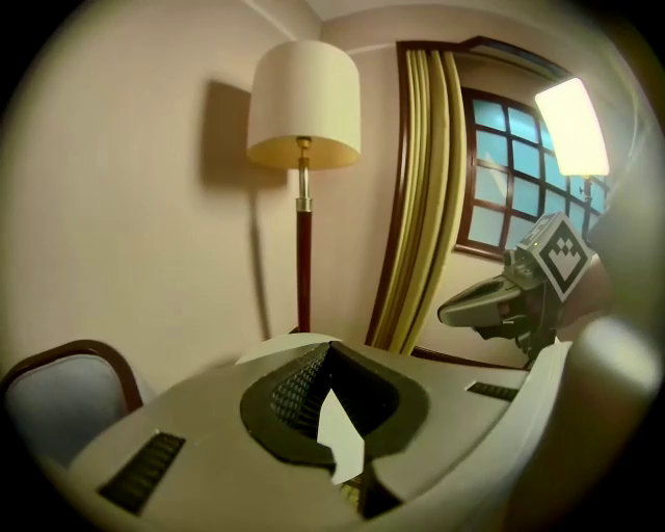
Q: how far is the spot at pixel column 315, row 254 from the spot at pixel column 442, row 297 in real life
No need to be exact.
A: 924 mm
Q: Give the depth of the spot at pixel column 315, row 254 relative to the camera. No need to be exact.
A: 1007 mm
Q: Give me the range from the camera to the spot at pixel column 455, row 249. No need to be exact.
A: 832 mm
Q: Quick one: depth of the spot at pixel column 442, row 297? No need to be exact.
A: 933 mm
